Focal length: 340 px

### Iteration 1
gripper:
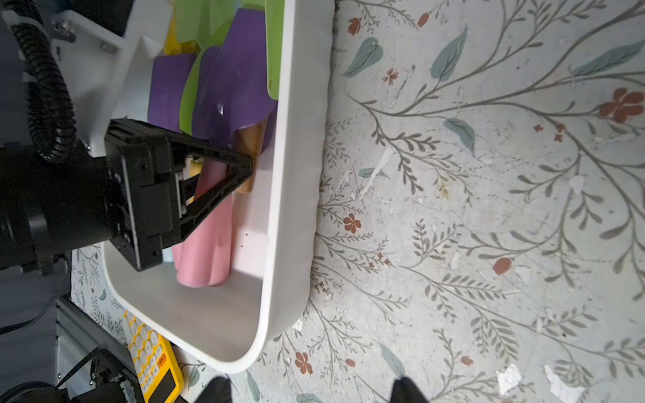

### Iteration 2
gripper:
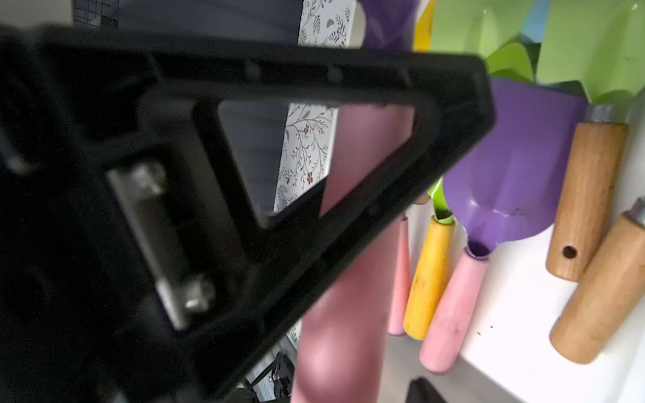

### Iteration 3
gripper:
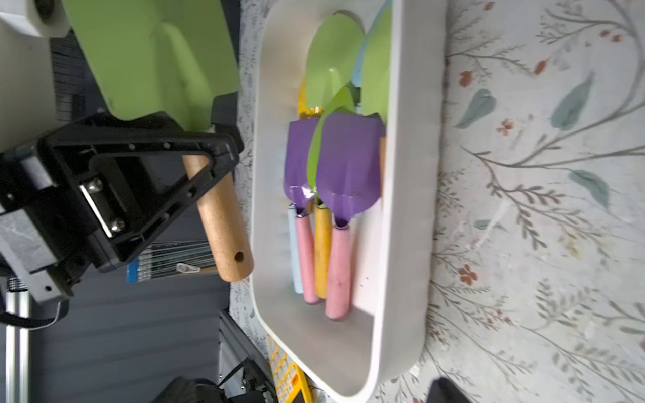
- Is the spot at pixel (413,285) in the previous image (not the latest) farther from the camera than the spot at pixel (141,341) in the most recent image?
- Nope.
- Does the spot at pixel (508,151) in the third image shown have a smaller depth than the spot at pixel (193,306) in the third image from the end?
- Yep.
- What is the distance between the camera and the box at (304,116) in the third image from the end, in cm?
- ~22.4 cm.
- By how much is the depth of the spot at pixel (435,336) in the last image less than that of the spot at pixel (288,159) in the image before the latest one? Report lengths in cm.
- 29.8 cm.
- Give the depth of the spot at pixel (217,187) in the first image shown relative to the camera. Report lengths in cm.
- ~24.4 cm.
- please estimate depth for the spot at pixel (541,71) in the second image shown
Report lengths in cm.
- ~19.9 cm.
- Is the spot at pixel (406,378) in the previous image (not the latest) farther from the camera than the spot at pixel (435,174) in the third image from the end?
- Yep.
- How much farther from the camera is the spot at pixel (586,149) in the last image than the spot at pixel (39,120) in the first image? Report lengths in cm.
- 3.5 cm.
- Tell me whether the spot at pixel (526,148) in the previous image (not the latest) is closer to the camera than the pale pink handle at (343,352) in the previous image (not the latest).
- Nope.
